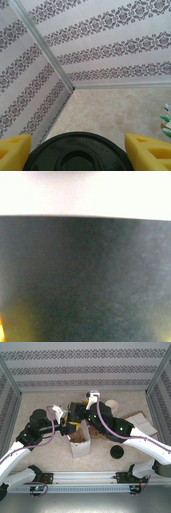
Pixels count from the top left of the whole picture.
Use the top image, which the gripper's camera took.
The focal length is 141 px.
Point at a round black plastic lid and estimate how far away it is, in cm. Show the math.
Pixel: (77, 153)
Edges: (33, 151), (123, 151)
Span in pixels = 123 - 33 = 90 px
Actual span ≈ 5.8 cm
Distance = focal length · actual span / span in pixels = 141 · 5.8 / 90 = 9.1 cm
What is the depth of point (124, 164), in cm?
8.3
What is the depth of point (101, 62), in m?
0.731
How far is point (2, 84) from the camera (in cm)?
62.9
